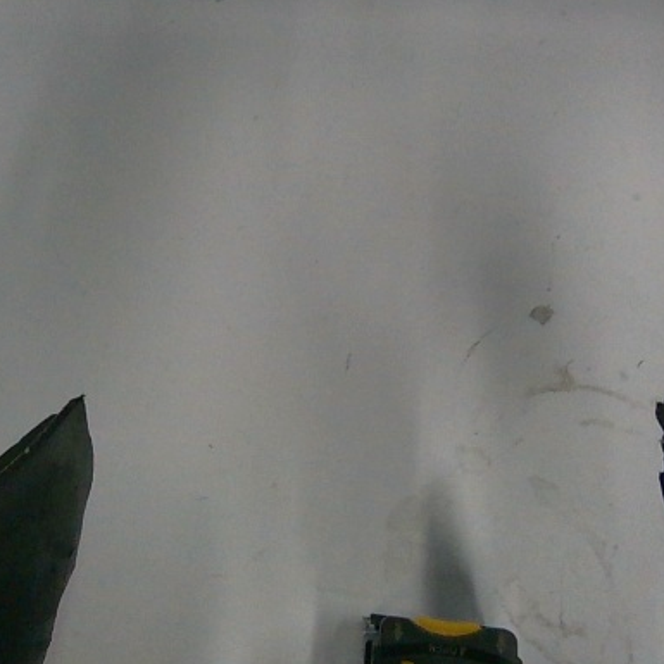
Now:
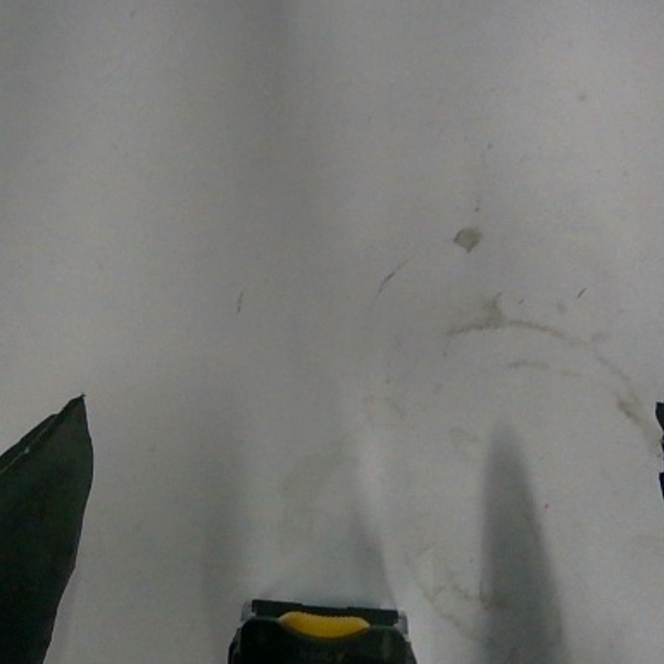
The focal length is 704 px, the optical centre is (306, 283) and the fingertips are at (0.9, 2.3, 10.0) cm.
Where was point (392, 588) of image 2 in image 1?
[483, 614]
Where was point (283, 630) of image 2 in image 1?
[415, 627]
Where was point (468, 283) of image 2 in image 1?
[543, 352]
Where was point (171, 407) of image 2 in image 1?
[288, 450]
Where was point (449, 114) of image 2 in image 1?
[522, 210]
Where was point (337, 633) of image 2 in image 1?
[457, 633]
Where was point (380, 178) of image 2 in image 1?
[464, 262]
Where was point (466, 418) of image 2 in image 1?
[544, 467]
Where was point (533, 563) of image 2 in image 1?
[606, 596]
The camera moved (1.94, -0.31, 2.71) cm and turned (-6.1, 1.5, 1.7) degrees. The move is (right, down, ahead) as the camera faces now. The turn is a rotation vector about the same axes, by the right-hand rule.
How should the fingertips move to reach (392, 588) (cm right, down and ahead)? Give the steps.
In image 1: (483, 614)
Lens distortion: small
Without the rotation = (483, 614) rotated by (6.1, -1.5, -1.7) degrees = (465, 520)
Disparity in x = 465 − 392 = 73 px
Pixels from centre = 465 − 306 = 159 px
Depth = (focal length × move right − pixels from centre × move ahead) / disparity = (704 × 1.94 − 159 × 2.71) / 73 = (1365.76 − 430.89) / 73 = 934.87 / 73 = 12.8 cm
Right of the camera = (x − centre x) × depth / focal length = (392 − 306) × 12.8 / 704 = 1.6 cm
Down from the camera = (y − centre y) × depth / focal length = (588 − 283) × 12.8 / 704 = 5.5 cm
From the fingertips = (right, down, depth) − fingertips = (1.6, 5.5, 12.8) − (0.9, 2.3, 10.0) = (0.7, 3.2, 2.8) cm
Is that point where the fingertips would close? no
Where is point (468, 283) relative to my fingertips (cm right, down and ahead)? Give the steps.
In image 1: (543, 352)
Lens distortion: small
Without the rotation = (543, 352) rotated by (6.1, -1.5, -1.7) degrees = (523, 270)
Disparity in x = 523 − 468 = 55 px
Pixels from centre = 523 − 306 = 217 px
Depth = (focal length × move right − pixels from centre × move ahead) / disparity = (704 × 1.94 − 217 × 2.71) / 55 = (1365.76 − 588.07) / 55 = 777.69 / 55 = 14.1 cm
Right of the camera = (x − centre x) × depth / focal length = (468 − 306) × 14.1 / 704 = 3.2 cm
Down from the camera = (y − centre y) × depth / focal length = (283 − 283) × 14.1 / 704 = 0.0 cm
From the fingertips = (right, down, depth) − fingertips = (3.2, 0.0, 14.1) − (0.9, 2.3, 10.0) = (2.3, -2.3, 4.1) cm
Is that point where the fingertips would close? no
